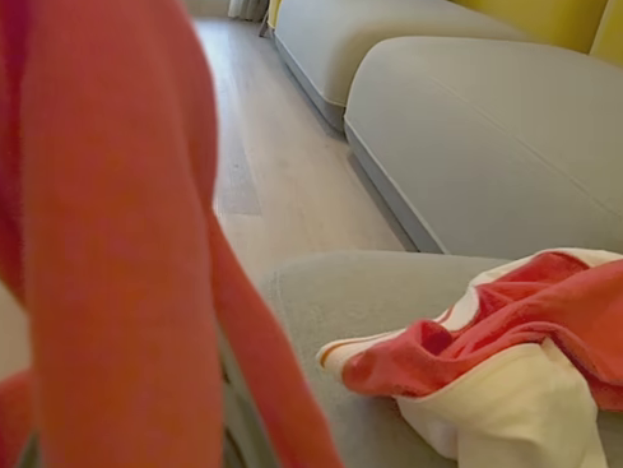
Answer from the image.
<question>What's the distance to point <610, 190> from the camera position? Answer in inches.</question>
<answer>I'd estimate 35.2in.</answer>
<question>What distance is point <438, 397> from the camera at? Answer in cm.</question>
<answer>33.3cm from the camera.</answer>
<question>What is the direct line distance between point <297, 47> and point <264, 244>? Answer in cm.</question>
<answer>I'd say 129.9cm.</answer>
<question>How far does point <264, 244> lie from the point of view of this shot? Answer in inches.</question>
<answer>Its depth is about 52.9in.</answer>
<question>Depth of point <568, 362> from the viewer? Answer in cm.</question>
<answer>35.3cm or so.</answer>
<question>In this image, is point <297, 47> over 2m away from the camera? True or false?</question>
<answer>True.</answer>
